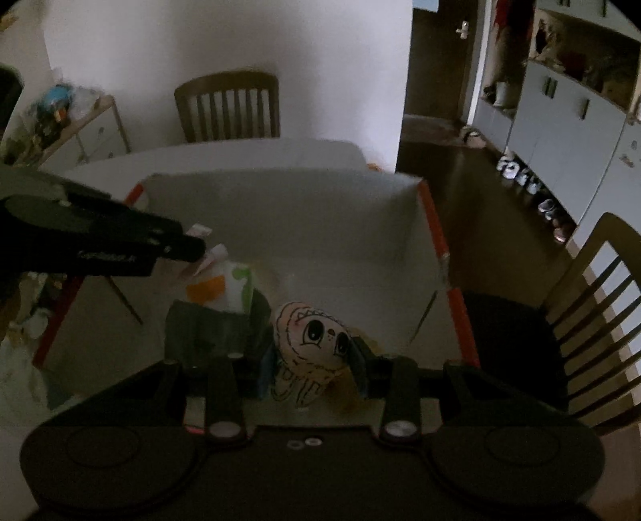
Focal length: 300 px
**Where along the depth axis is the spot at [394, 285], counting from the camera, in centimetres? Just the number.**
29.6

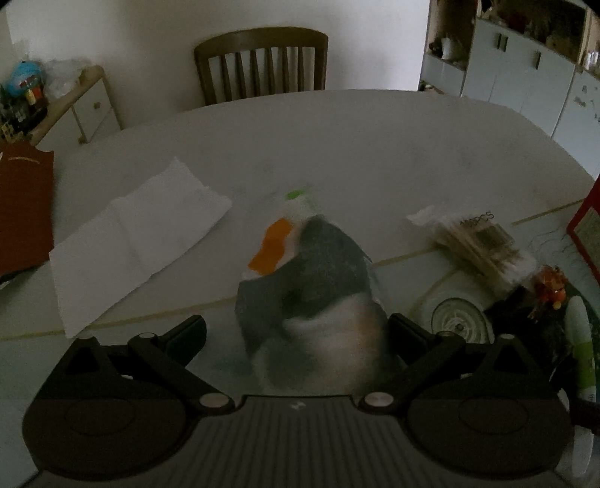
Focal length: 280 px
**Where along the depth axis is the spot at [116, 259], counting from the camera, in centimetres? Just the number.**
18.8

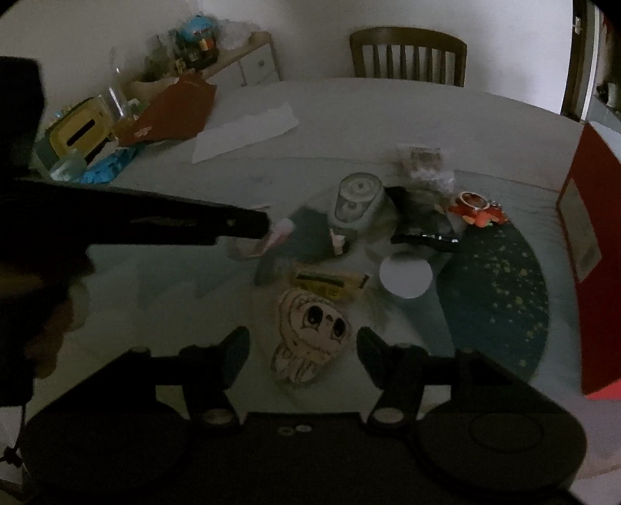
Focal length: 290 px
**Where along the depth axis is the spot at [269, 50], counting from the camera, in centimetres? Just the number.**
95.0

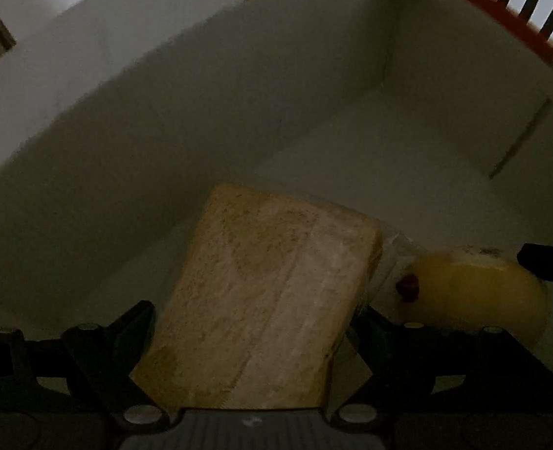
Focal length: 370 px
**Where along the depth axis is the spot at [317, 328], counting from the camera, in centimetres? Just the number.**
10.4

